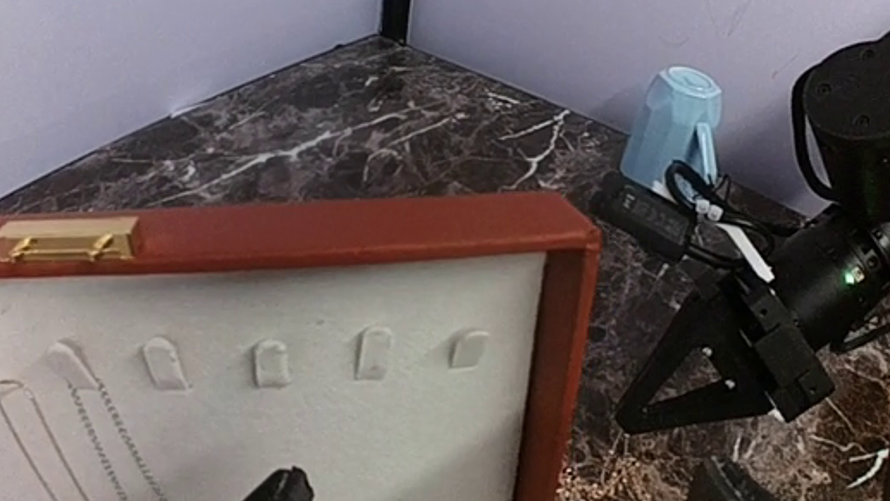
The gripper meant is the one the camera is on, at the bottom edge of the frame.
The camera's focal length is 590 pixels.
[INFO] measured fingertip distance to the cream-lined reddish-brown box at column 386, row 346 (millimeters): 58
